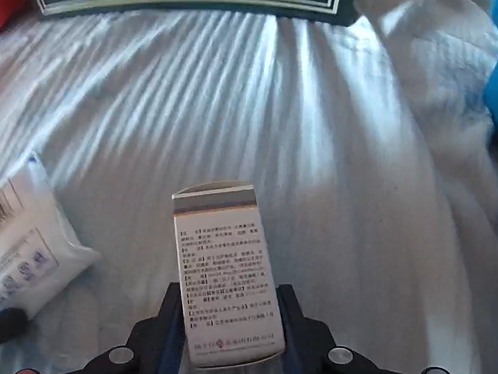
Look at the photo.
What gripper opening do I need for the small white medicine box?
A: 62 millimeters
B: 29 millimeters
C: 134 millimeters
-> B
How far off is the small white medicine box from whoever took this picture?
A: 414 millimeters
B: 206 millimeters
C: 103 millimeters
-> C
